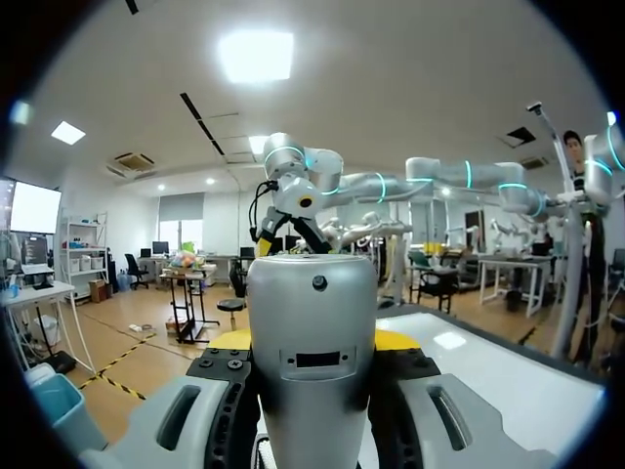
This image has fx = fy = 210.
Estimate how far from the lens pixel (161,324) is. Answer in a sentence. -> From the viewpoint of this photo, pixel (161,324) is 195 cm away.
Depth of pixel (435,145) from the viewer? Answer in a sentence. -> The photo places pixel (435,145) at a depth of 280 cm.
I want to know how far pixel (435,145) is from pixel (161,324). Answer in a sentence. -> Pixel (161,324) lies at a distance from pixel (435,145) of about 490 cm.
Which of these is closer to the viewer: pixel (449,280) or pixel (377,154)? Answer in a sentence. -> Weighing pixel (449,280) against pixel (377,154) for camera distance, the nearer is pixel (449,280).
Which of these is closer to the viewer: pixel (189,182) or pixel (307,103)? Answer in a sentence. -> Between pixel (189,182) and pixel (307,103), the one that comes first in depth is pixel (307,103).
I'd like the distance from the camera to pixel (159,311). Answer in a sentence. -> The distance between the camera and pixel (159,311) comes out to 238 cm.
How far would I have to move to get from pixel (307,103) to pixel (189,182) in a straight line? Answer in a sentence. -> A straight line from pixel (307,103) to pixel (189,182) would be 333 cm long.
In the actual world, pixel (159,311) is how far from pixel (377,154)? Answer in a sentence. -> Pixel (159,311) and pixel (377,154) are 455 cm apart.
